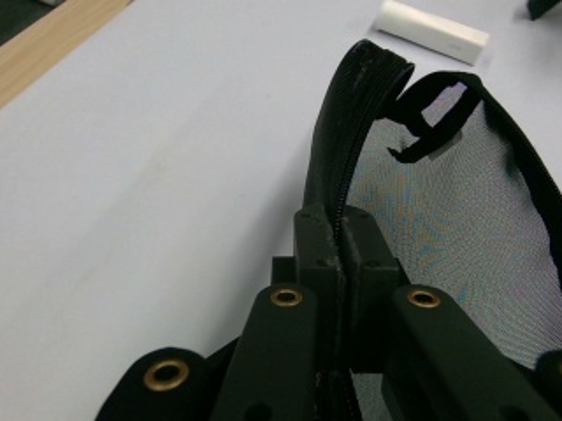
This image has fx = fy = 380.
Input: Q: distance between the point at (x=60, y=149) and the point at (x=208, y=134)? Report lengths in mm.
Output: 103mm.
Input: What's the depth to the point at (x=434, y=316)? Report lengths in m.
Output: 0.066m.
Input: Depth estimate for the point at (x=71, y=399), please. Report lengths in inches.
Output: 7.4in.
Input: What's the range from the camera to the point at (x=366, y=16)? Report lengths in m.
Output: 0.343m.
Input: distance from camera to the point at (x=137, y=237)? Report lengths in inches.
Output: 9.2in.
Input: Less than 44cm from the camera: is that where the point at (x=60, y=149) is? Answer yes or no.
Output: Yes.
